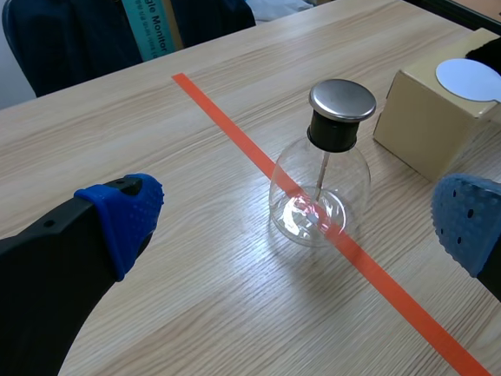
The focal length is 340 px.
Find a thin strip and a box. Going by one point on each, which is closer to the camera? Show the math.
Thin strip: at (405, 306), depth: about 30.5 cm
Box: at (427, 126), depth: about 37.1 cm
Depths: 30.5 < 37.1
Closer: thin strip
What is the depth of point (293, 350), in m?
0.279
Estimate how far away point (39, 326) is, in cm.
6.7
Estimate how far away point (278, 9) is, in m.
2.217
